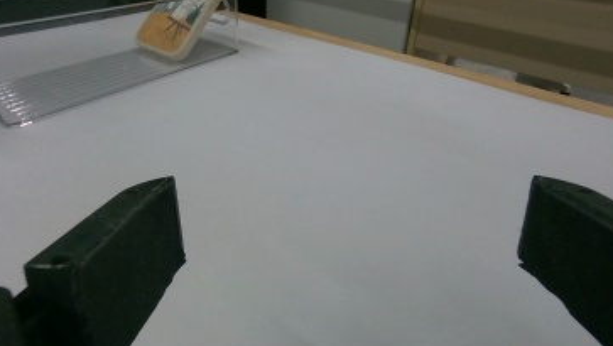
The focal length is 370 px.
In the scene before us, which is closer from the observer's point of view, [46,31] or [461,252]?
[461,252]

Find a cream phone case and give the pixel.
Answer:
(188,2)

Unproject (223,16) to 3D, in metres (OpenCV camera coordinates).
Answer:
(-0.095, -0.181, 0.422)

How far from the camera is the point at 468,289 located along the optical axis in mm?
184

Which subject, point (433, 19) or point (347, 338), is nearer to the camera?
point (347, 338)

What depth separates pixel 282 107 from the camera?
13.38 inches

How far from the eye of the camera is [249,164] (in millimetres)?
264

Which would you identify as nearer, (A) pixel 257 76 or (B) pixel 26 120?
(B) pixel 26 120

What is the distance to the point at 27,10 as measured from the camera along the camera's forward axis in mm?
335

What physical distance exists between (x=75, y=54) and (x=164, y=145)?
0.418ft

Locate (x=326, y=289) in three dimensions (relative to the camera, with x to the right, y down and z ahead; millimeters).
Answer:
(10, 58, 182)

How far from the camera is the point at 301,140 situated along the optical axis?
0.958 feet

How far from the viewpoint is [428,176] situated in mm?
260

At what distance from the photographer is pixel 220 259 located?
196mm

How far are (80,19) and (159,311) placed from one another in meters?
0.258

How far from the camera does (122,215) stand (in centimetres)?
7.2

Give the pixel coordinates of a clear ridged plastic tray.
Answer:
(61, 70)

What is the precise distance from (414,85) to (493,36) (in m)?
1.148

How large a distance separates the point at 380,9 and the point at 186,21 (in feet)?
4.085
